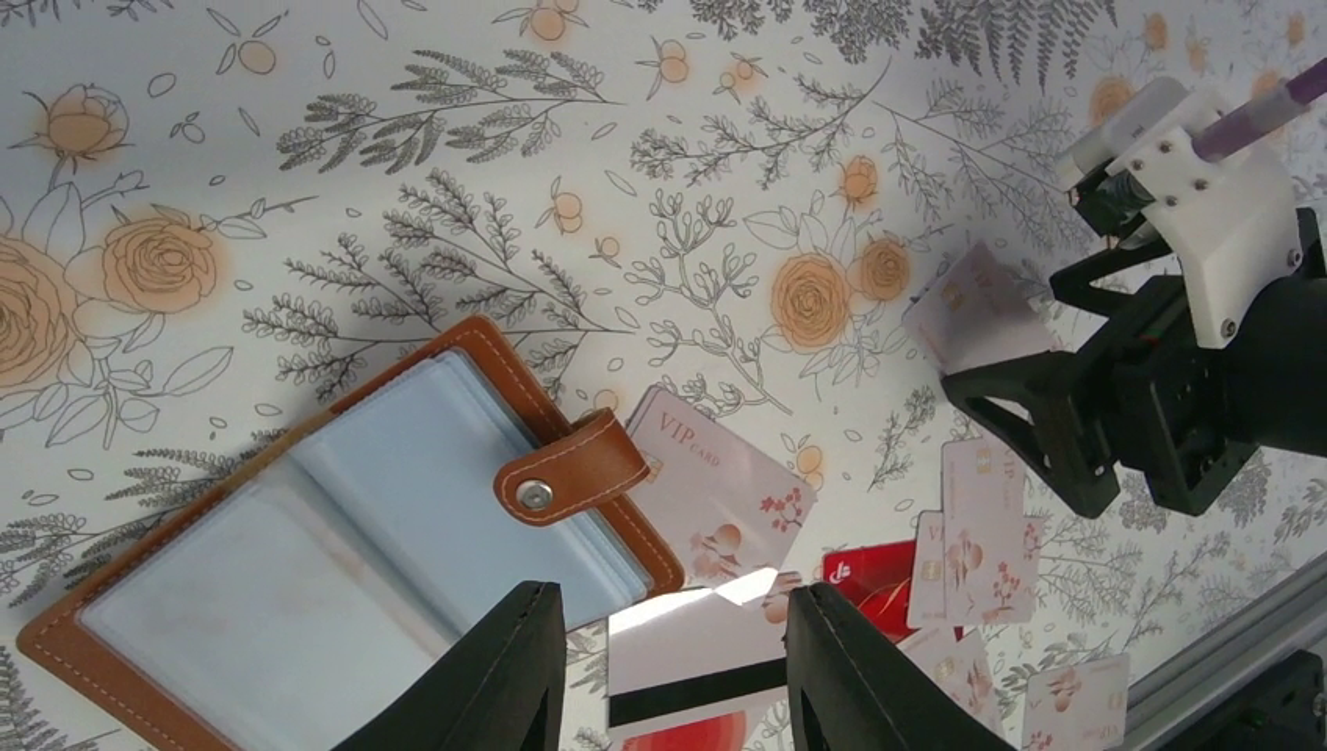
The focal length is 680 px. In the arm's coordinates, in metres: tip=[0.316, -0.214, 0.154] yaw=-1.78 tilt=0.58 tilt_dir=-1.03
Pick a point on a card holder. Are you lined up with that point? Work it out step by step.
Card holder: at (338, 538)
Spot straight below the gripper: (523, 486)
Gap right in the picture ≈ -0.047 m
Gap up in the picture ≈ -0.019 m
Picture right, in the arm's axes = (cos(yaw), sin(yaw)) = (cos(-1.78), sin(-1.78)) = (-0.208, -0.978)
Picture up, in the arm's axes = (-sin(yaw), cos(yaw)) = (0.978, -0.208)
Move = gap right × picture right + gap up × picture up = -0.047 × (-0.208, -0.978) + (-0.019) × (0.978, -0.208) = (-0.009, 0.050) m
Goal = tip + move = (0.316, -0.214) + (-0.009, 0.050) = (0.307, -0.164) m
Length of the move = √((-0.009)² + 0.050²) = 0.051 m
Lined up (within 0.02 m)? 0.051 ≥ 0.02, so no
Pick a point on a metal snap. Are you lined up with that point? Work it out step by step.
Metal snap: at (532, 492)
Spot straight below the gripper: (523, 486)
Gap right in the picture ≈ 0.003 m
Gap up in the picture ≈ -0.003 m
Picture right, in the arm's axes = (cos(yaw), sin(yaw)) = (cos(-1.78), sin(-1.78)) = (-0.208, -0.978)
Picture up, in the arm's axes = (-sin(yaw), cos(yaw)) = (0.978, -0.208)
Move = gap right × picture right + gap up × picture up = 0.003 × (-0.208, -0.978) + (-0.003) × (0.978, -0.208) = (-0.004, -0.002) m
Goal = tip + move = (0.316, -0.214) + (-0.004, -0.002) = (0.312, -0.216) m
Length of the move = √((-0.004)² + (-0.002)²) = 0.004 m
Lined up (within 0.02 m)? 0.004 < 0.02, so yes
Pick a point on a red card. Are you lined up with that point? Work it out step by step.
Red card: at (869, 571)
Spot straight below the gripper: (523, 486)
Gap right in the picture ≈ 0.163 m
Gap up in the picture ≈ -0.066 m
Picture right, in the arm's axes = (cos(yaw), sin(yaw)) = (cos(-1.78), sin(-1.78)) = (-0.208, -0.978)
Picture up, in the arm's axes = (-sin(yaw), cos(yaw)) = (0.978, -0.208)
Move = gap right × picture right + gap up × picture up = 0.163 × (-0.208, -0.978) + (-0.066) × (0.978, -0.208) = (-0.098, -0.146) m
Goal = tip + move = (0.316, -0.214) + (-0.098, -0.146) = (0.218, -0.360) m
Length of the move = √((-0.098)² + (-0.146)²) = 0.176 m
Lined up (within 0.02 m)? 0.176 ≥ 0.02, so no
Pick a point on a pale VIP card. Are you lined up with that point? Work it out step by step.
Pale VIP card: at (974, 327)
Spot straight below the gripper: (523, 486)
Gap right in the picture ≈ 0.224 m
Gap up in the picture ≈ 0.042 m
Picture right, in the arm's axes = (cos(yaw), sin(yaw)) = (cos(-1.78), sin(-1.78)) = (-0.208, -0.978)
Picture up, in the arm's axes = (-sin(yaw), cos(yaw)) = (0.978, -0.208)
Move = gap right × picture right + gap up × picture up = 0.224 × (-0.208, -0.978) + 0.042 × (0.978, -0.208) = (-0.006, -0.228) m
Goal = tip + move = (0.316, -0.214) + (-0.006, -0.228) = (0.310, -0.442) m
Length of the move = √((-0.006)² + (-0.228)²) = 0.228 m
Lined up (within 0.02 m)? 0.228 ≥ 0.02, so no
